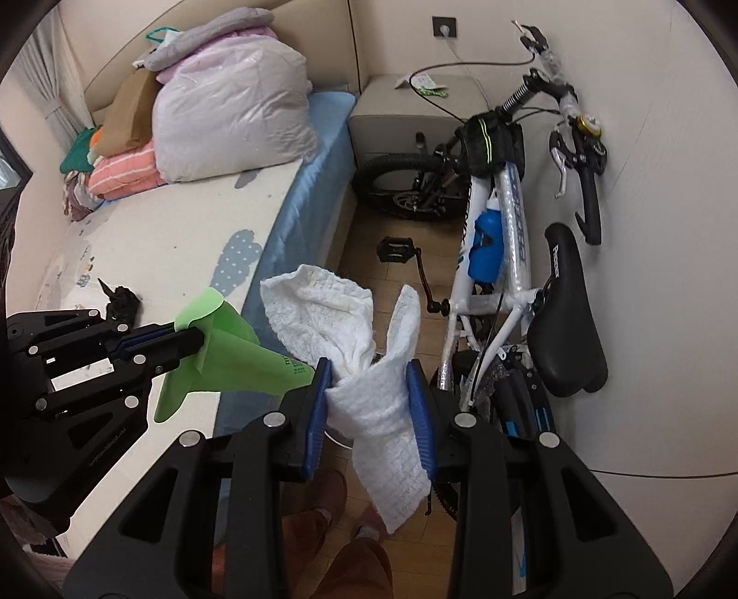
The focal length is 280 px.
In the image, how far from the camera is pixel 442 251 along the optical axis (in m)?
1.005

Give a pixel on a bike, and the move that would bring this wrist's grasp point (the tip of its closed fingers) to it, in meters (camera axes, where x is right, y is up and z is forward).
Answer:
[498,258], offset (0.253, 0.110, 0.382)

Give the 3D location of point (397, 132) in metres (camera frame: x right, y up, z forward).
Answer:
(0.088, 0.491, 0.751)

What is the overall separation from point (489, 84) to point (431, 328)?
94.3 cm

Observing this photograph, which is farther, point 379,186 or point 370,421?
point 379,186

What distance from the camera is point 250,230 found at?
1.740 feet

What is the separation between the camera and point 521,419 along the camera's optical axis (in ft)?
1.144

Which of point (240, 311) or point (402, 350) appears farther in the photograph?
point (240, 311)

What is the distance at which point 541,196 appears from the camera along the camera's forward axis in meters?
0.583

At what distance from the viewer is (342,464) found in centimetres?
74.3

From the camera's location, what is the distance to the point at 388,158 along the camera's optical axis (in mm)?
709

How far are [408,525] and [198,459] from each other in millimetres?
867

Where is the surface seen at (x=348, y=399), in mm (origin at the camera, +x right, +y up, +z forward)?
(-7, -38, 101)

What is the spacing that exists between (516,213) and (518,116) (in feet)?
1.481

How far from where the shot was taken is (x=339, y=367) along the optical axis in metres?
0.118

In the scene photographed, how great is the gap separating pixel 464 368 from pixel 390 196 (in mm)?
629

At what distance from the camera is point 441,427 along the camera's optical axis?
7.6 centimetres

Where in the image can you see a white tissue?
(365,369)

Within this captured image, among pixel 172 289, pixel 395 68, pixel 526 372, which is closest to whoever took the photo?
pixel 526 372
